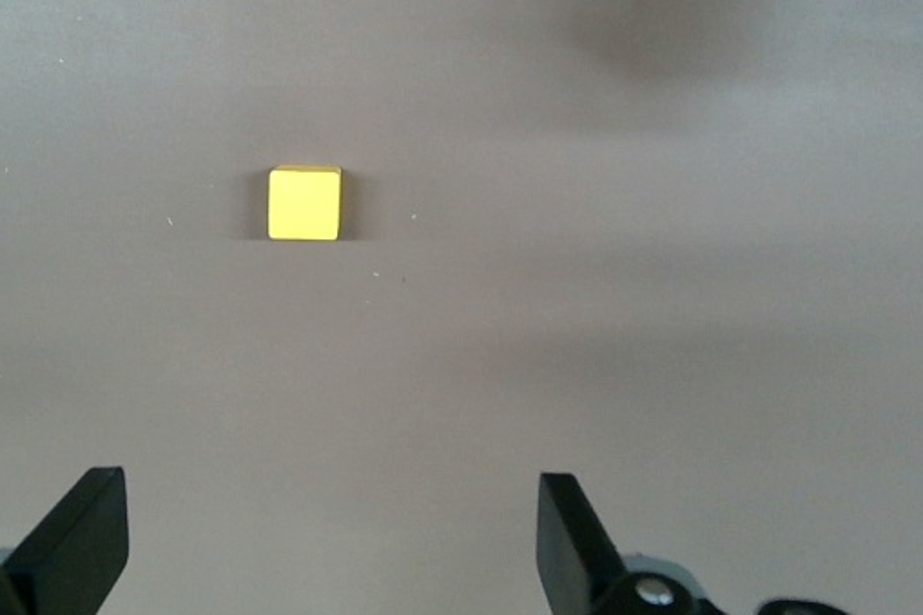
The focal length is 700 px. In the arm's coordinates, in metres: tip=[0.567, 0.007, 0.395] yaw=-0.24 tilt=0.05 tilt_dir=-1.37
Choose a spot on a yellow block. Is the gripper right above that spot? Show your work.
Yellow block: at (301, 191)
Where the gripper would land: (356, 230)
Error right in the picture ≈ -0.038 m
Error up in the picture ≈ 0.036 m
Picture right, in the arm's axes = (cos(yaw), sin(yaw)) = (cos(-0.24), sin(-0.24)) = (0.971, -0.238)
Picture up, in the arm's axes = (-sin(yaw), cos(yaw)) = (0.238, 0.971)
Move = error right × picture right + error up × picture up = -0.038 × (0.971, -0.238) + 0.036 × (0.238, 0.971) = (-0.028, 0.044) m
Target = tip + move = (0.567, 0.007) + (-0.028, 0.044) = (0.539, 0.051) m
Distance to move = √((-0.028)² + 0.044²) = 0.052 m
Lined up (within 0.02 m)? 0.052 ≥ 0.02, so no
